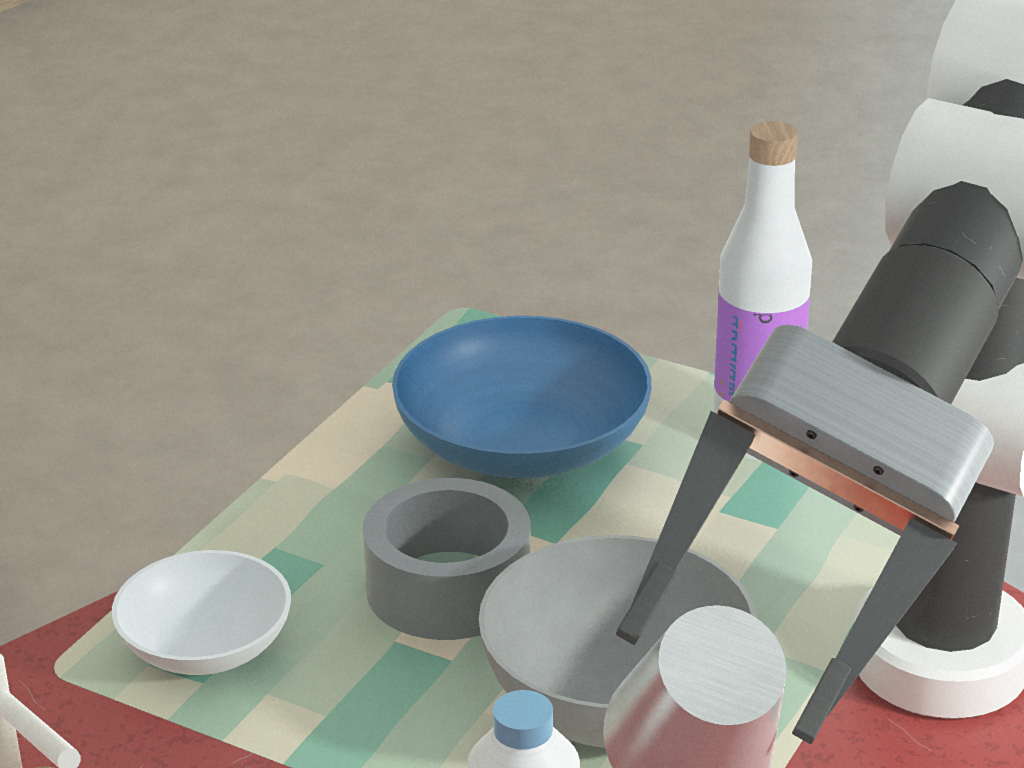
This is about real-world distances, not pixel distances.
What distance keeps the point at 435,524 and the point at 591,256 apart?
1.712 meters

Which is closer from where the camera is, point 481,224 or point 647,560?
point 647,560

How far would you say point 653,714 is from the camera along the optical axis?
912mm

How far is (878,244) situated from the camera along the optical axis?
10.134 feet

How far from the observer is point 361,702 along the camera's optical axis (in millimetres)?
1272

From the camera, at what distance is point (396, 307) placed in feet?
9.678

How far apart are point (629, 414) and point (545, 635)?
0.795ft

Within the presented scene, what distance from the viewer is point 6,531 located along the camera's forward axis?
8.272 ft

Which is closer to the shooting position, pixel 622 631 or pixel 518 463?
pixel 622 631

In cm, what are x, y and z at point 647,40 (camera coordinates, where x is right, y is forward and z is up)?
(23.0, 370.7, 58.3)

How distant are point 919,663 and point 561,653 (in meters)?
0.209

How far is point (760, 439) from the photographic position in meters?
1.006

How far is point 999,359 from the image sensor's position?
3.793ft

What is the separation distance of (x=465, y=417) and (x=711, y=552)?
0.221m

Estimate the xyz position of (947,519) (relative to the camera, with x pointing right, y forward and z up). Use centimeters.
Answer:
(19.7, 98.7, -6.1)

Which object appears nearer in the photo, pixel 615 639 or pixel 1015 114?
pixel 1015 114

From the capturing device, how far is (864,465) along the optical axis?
99.0cm

